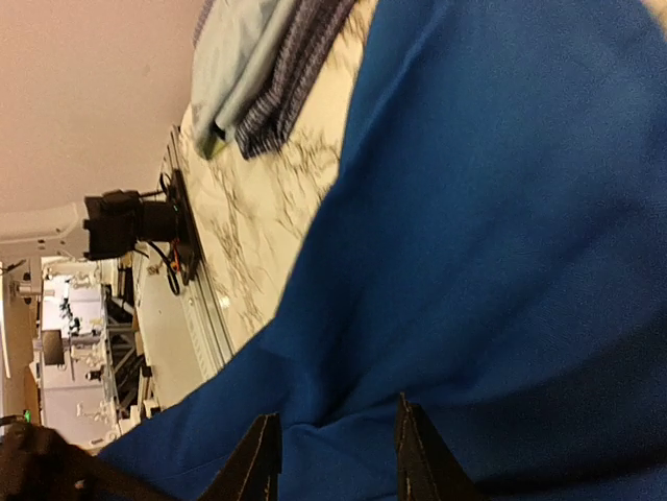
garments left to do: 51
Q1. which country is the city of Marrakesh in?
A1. Marrakesh is in Morocco.

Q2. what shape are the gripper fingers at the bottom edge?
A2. They're narrow and tapered, coming to points at the top.

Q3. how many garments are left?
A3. There are 51 garments left.

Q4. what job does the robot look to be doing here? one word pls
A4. Folding

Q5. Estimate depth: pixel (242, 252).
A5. 13.2 inches.

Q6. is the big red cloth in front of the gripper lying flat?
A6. The big cloth in front of the gripper is blue, not red, and it has some creases in it.

